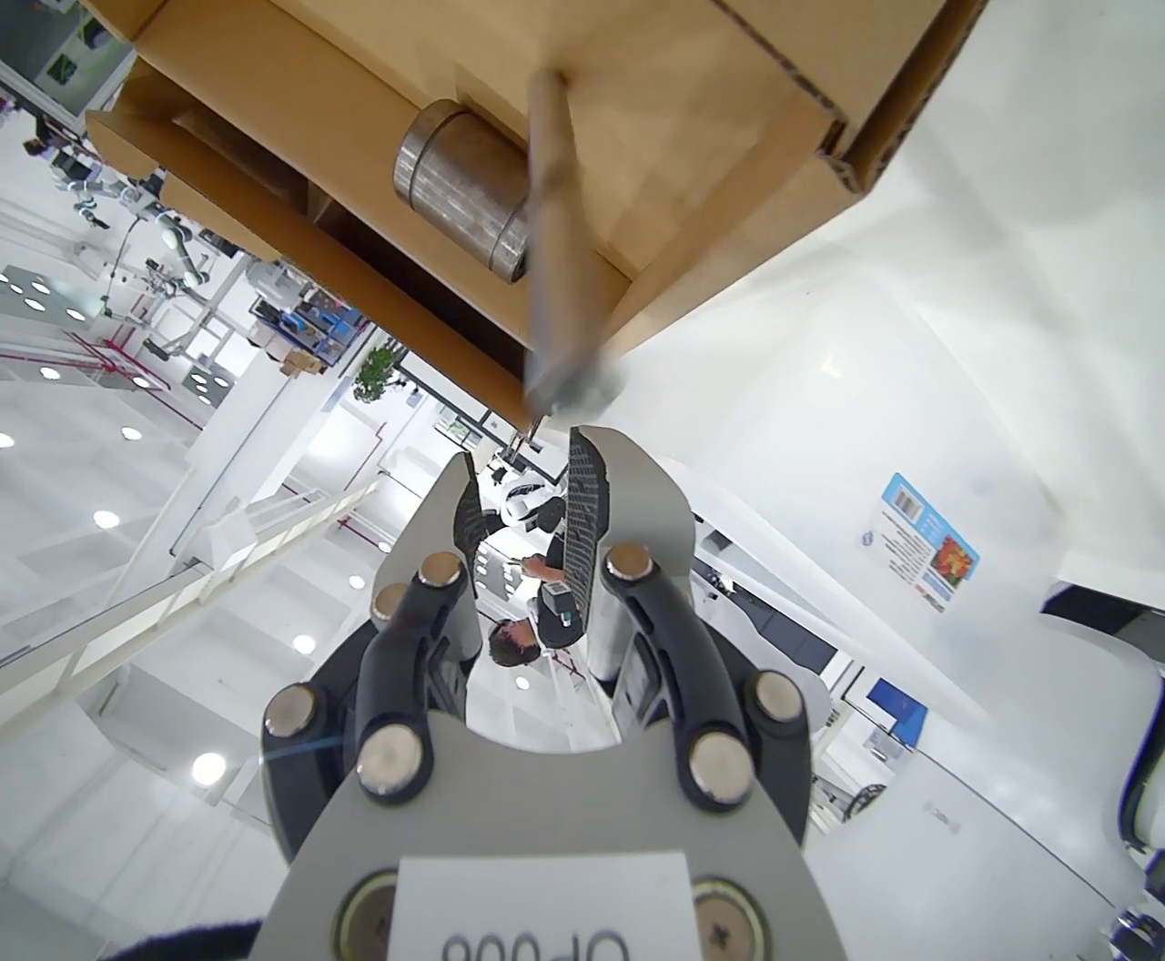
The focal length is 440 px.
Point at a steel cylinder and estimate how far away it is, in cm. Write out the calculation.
Position in the image: (460, 180)
Edges: (442, 232), (514, 138)
Span in the image = sqrt((514 - 442)^2 + (232 - 138)^2) = 118 px
Actual span: about 5.4 cm
Distance from the camera = focal length * actual span / span in the image = 440 * 5.4 / 118 = 20.1 cm
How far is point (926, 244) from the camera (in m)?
0.112
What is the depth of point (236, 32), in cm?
20.6
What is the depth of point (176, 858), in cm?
201.4
